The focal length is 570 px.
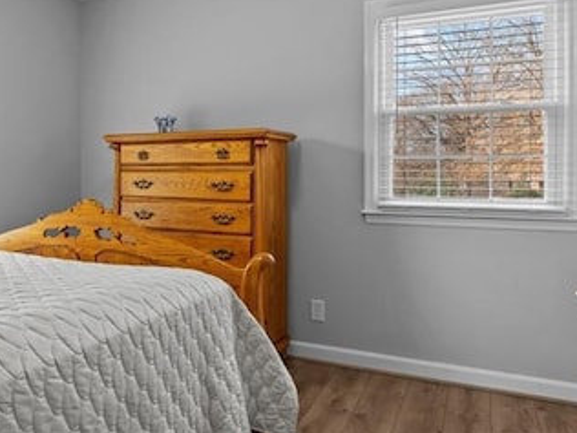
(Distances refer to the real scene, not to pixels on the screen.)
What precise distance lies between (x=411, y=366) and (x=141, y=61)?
2676 millimetres

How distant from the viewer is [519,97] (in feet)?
10.8

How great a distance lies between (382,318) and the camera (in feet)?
11.7

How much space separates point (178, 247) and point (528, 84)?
209 centimetres

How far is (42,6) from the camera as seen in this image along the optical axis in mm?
3728

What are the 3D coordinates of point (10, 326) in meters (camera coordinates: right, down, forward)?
(-0.63, 0.25, 1.21)

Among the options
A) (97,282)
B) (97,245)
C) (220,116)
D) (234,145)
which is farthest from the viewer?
(220,116)

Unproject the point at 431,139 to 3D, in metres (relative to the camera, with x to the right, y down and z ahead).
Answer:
(0.79, -0.45, 3.45)

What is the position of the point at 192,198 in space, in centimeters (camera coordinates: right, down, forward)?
(-57, -11, 333)

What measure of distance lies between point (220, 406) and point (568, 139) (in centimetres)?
236

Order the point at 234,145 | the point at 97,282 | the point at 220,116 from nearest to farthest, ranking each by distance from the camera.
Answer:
the point at 97,282, the point at 234,145, the point at 220,116

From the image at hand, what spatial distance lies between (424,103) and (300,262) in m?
1.20

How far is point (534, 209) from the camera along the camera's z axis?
10.7 ft

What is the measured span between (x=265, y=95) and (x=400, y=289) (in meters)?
1.44

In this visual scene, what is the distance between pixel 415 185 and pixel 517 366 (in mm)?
1083

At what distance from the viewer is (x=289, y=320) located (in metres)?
3.74

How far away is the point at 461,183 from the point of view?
343cm

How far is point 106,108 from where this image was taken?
162 inches

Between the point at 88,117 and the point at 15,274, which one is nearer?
the point at 15,274

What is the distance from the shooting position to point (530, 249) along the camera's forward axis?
131 inches

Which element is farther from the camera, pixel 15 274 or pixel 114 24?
pixel 114 24

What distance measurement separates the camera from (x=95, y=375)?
4.30ft

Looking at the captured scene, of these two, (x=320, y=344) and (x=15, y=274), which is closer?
(x=15, y=274)
